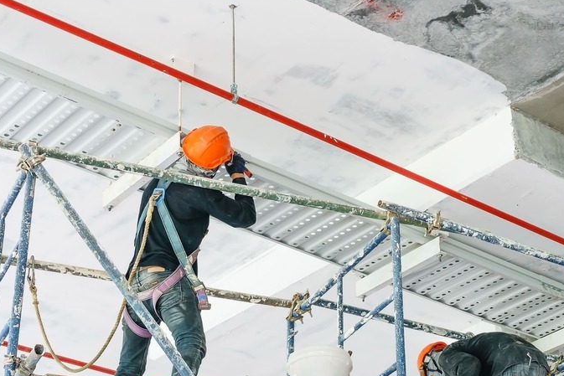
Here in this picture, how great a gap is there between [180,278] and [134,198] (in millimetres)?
2162

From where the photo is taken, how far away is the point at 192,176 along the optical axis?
6.20 meters

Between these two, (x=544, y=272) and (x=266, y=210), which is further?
(x=544, y=272)

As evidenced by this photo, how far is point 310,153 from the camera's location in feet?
27.0

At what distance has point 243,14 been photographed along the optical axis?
23.3 ft

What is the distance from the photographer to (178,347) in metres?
6.09

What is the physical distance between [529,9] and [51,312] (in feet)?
16.8

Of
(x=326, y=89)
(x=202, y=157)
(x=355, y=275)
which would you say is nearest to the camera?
(x=202, y=157)

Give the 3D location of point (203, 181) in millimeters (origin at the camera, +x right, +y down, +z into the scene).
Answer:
(-437, -37, 6207)

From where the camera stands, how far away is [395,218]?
22.2 feet

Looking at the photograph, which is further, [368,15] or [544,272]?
[544,272]

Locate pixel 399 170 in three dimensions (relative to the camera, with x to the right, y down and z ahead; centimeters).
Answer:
(87, -13, 824)

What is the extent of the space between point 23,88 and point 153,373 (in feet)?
14.3

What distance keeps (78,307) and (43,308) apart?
323 mm

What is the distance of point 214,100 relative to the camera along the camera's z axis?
25.3 ft

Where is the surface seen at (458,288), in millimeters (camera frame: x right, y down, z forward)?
(1384, 787, 8688)

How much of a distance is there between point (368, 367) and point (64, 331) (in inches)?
116

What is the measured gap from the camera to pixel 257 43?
24.0 ft

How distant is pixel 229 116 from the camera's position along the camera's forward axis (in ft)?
25.8

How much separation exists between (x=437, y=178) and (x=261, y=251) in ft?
6.01

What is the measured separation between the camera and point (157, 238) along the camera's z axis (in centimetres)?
649

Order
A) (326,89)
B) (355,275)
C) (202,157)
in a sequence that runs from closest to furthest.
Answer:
(202,157) < (326,89) < (355,275)

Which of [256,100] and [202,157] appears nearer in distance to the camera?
[202,157]
